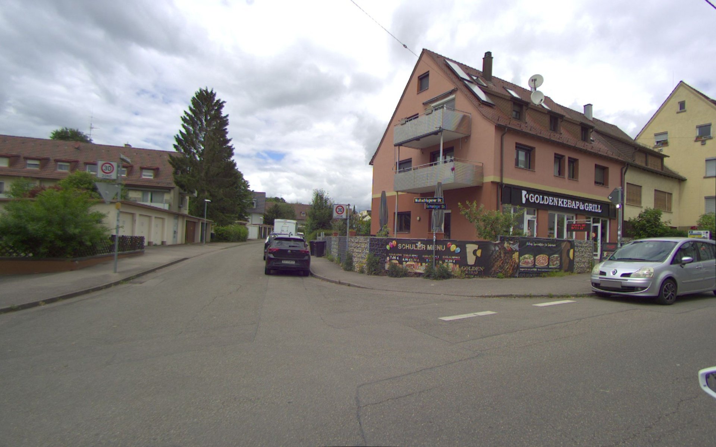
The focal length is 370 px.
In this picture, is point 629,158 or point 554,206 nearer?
point 554,206

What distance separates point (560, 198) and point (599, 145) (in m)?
8.17

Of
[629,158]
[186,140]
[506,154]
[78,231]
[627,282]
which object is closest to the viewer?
[627,282]

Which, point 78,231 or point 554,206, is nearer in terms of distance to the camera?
point 78,231

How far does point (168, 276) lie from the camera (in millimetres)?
12180

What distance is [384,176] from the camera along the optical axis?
26840mm

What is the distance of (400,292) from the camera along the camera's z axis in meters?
9.81

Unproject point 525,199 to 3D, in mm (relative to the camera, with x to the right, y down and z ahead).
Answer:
(9144, -1427, 20299)

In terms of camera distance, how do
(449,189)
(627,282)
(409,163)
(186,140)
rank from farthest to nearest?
(186,140) → (409,163) → (449,189) → (627,282)

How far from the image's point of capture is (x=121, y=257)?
15.1 m

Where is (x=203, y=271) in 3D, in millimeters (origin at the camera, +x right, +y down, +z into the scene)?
(-5813, 1614, 13597)

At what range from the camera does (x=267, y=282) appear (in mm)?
11022

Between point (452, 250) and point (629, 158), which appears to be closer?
point (452, 250)

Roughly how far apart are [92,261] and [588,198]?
87.8 feet

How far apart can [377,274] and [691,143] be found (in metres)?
31.8

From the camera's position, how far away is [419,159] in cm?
2359

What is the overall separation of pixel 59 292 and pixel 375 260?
9.49 meters

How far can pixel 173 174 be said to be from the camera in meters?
42.9

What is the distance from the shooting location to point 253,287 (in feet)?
33.0

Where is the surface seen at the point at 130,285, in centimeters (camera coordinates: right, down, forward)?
(-622, 155, 993)

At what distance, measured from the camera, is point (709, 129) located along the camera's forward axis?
28.7 meters

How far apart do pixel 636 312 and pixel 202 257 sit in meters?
17.8

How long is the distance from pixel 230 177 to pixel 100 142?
1800 cm
